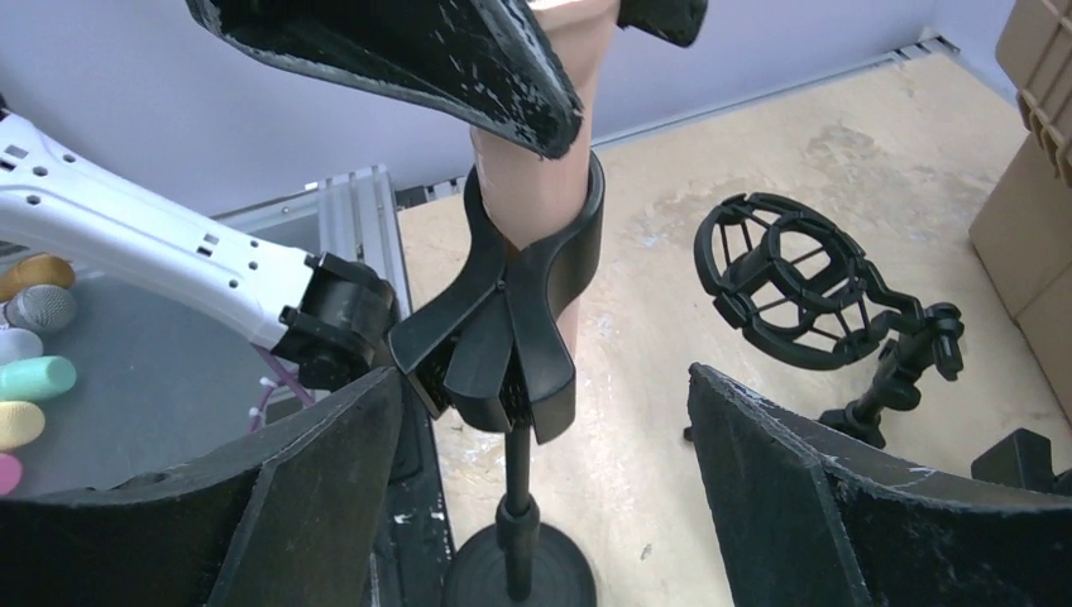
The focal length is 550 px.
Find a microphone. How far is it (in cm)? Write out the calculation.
Pixel: (42, 309)
Edges: (38, 285), (38, 333)
Apparent span = 333 - 285 = 48 px
Real span ≈ 5.1 cm
Distance = focal length × real span / apparent span = 550 × 5.1 / 48 = 58.4 cm
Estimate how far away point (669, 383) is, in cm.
48.0
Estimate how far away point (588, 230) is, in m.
0.17
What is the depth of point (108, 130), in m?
0.55
